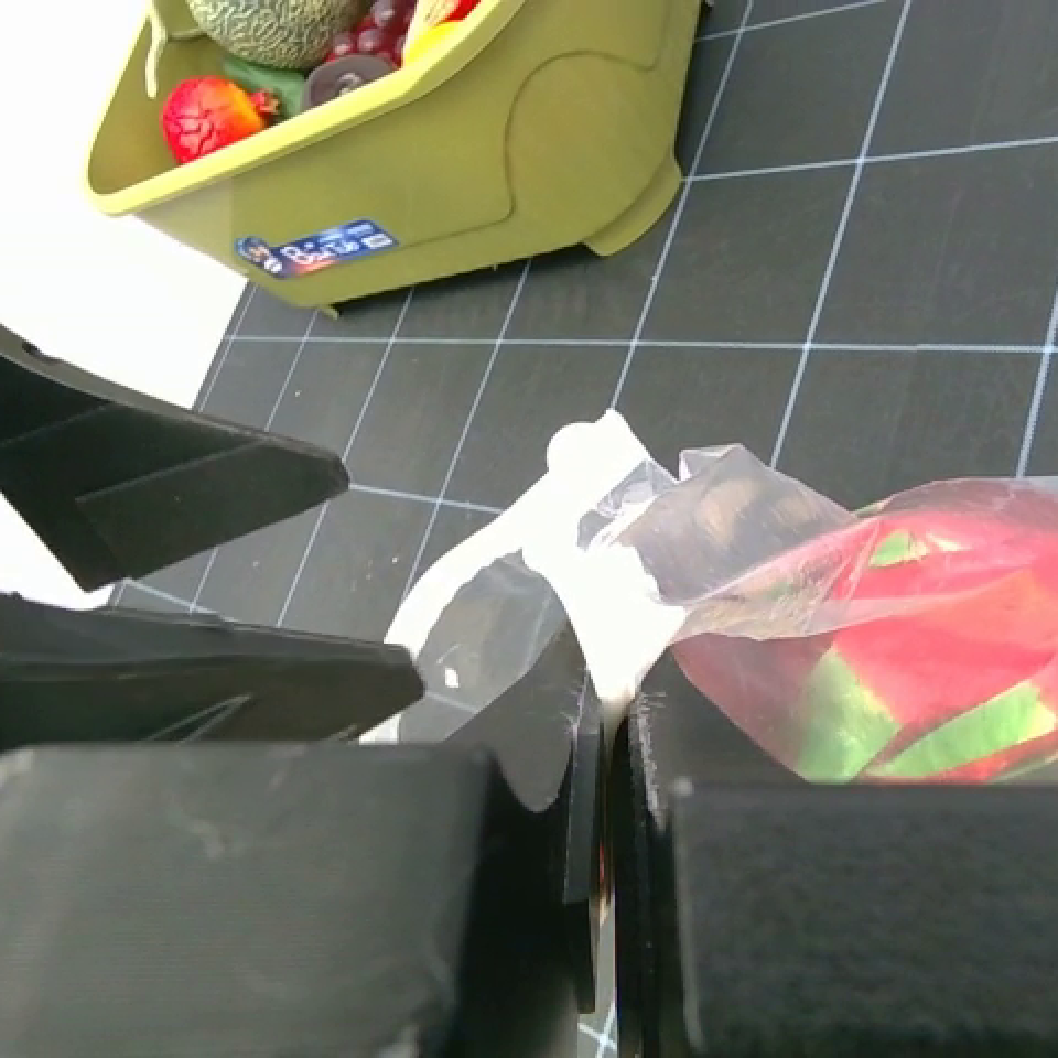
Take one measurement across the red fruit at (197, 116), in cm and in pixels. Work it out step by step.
True span ~ 6.4 cm
Opposite edges: (164, 131), (253, 93)
Apparent span = sqrt((253 - 164)**2 + (131 - 93)**2) = 97 px
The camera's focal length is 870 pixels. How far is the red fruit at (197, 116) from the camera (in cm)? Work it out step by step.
Distance = focal length * true span / apparent span = 870 * 6.4 / 97 = 57.4 cm
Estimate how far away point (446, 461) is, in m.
0.53
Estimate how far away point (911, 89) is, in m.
0.44
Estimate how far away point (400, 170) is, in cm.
44.1
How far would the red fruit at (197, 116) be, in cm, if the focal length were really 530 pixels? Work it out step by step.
Distance = focal length * true span / apparent span = 530 * 6.4 / 97 = 35.0 cm
